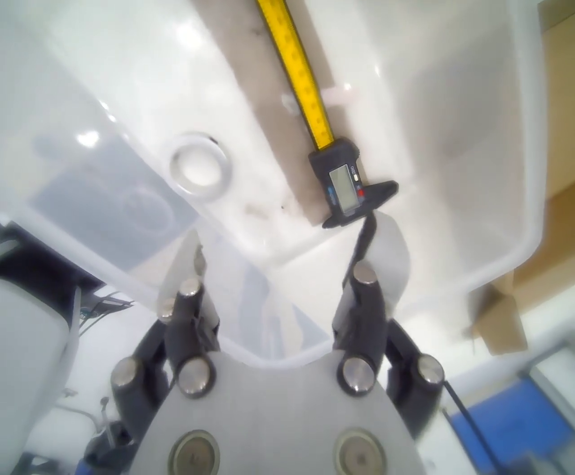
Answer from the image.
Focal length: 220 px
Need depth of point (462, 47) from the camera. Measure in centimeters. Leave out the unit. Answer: 13.8
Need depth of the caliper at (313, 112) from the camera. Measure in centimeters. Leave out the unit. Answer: 14.6
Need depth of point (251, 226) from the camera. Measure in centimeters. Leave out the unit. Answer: 20.2
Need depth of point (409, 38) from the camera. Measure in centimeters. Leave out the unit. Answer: 13.4
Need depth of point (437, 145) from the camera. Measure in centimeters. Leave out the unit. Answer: 17.4
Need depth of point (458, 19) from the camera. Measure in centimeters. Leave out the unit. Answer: 12.9
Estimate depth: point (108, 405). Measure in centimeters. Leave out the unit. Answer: 171.1
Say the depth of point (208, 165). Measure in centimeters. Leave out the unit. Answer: 16.9
